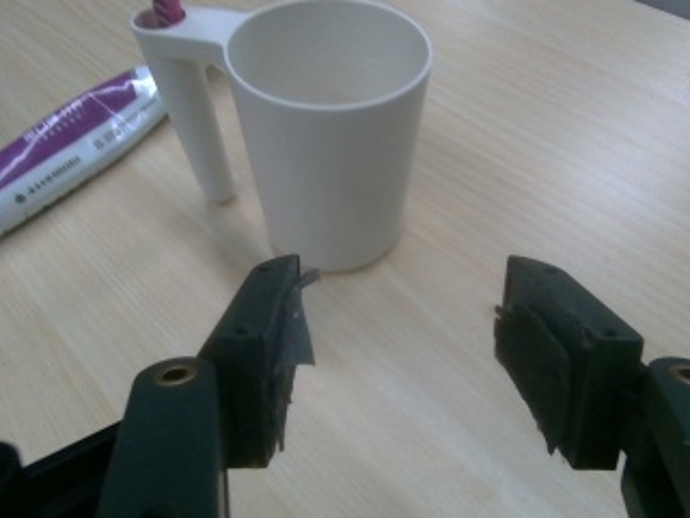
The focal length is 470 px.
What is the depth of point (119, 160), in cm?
27.1
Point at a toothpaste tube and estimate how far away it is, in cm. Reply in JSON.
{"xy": [91, 130], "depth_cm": 25.6}
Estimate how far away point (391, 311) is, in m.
0.22
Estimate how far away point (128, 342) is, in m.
0.21
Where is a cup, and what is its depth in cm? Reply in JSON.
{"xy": [326, 61], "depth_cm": 20.9}
